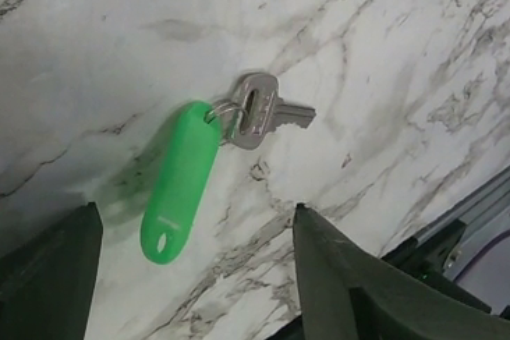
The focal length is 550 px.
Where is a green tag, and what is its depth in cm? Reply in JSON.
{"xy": [188, 162], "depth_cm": 15.8}
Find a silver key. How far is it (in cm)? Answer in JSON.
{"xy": [265, 110], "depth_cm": 18.2}
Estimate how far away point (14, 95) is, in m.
0.118
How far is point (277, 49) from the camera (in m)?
0.177
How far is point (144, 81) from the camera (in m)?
0.142
